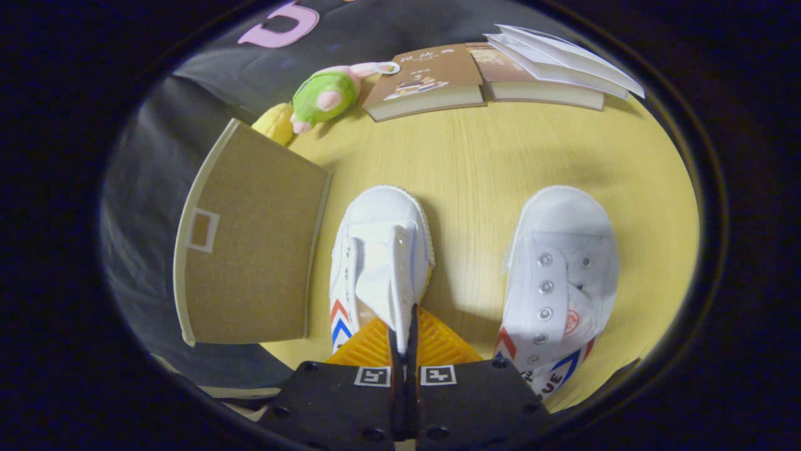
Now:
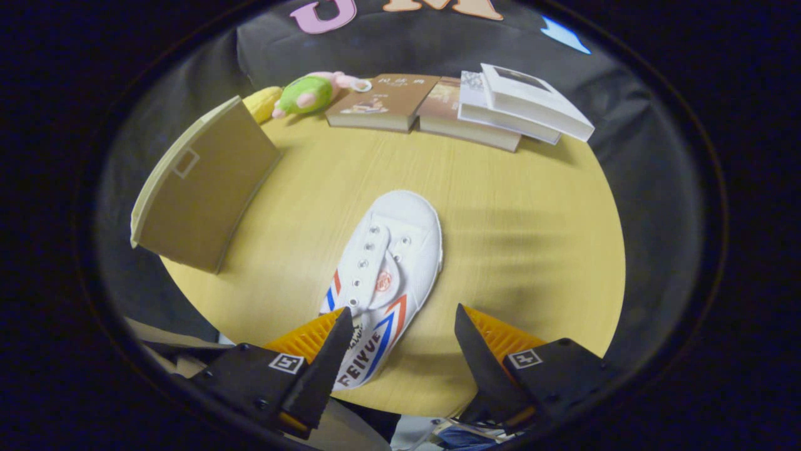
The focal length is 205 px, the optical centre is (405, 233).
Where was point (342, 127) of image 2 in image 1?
[394, 118]
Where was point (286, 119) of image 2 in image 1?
[314, 131]
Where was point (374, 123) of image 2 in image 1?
[435, 103]
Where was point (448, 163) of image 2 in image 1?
[558, 135]
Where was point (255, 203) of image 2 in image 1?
[324, 242]
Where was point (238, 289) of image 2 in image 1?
hidden
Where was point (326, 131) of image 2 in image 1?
[376, 129]
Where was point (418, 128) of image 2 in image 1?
[493, 98]
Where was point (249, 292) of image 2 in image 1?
hidden
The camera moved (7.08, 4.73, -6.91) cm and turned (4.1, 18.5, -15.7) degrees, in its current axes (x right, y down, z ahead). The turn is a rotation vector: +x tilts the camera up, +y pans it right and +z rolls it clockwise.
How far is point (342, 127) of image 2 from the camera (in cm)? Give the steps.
Match in image 1: (394, 118)
Lens distortion: too large to triangulate
Depth ~ 32.8 cm
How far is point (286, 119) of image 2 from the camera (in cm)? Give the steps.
Match in image 1: (314, 131)
Lens distortion: too large to triangulate
Depth ~ 37.8 cm
